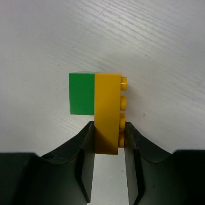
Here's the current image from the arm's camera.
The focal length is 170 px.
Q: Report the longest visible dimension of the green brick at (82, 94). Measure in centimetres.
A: approximately 3.1 cm
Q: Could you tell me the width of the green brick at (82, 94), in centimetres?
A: approximately 1.8 cm
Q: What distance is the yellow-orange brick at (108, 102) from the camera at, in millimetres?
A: approximately 123 mm
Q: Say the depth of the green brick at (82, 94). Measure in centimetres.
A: approximately 12.5 cm
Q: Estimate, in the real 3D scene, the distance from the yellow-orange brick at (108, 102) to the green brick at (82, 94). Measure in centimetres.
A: approximately 2.0 cm
